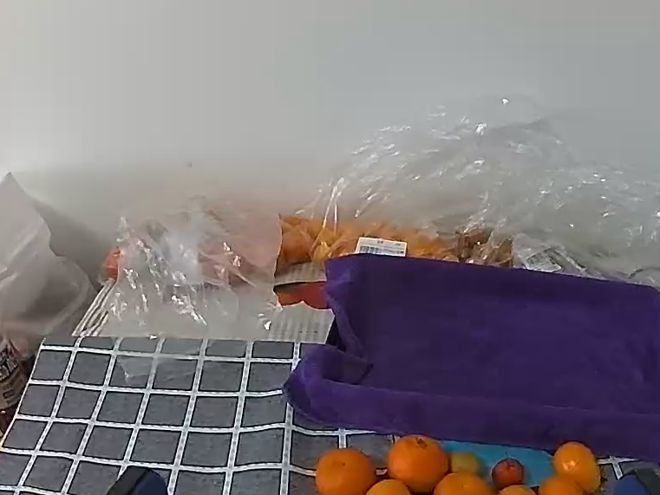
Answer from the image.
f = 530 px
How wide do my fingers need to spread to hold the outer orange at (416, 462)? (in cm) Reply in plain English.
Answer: The span of the outer orange at (416, 462) from edge to edge is 3.9 centimetres.
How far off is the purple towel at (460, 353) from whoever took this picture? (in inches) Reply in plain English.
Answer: In this image, the depth of the purple towel at (460, 353) is roughly 19.0 inches.
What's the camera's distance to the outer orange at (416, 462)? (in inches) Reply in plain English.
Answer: The outer orange at (416, 462) appears at a camera distance of 13.6 inches.
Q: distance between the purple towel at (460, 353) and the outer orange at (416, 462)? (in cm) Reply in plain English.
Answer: The actual distance between the purple towel at (460, 353) and the outer orange at (416, 462) is close to 15.8 centimetres.
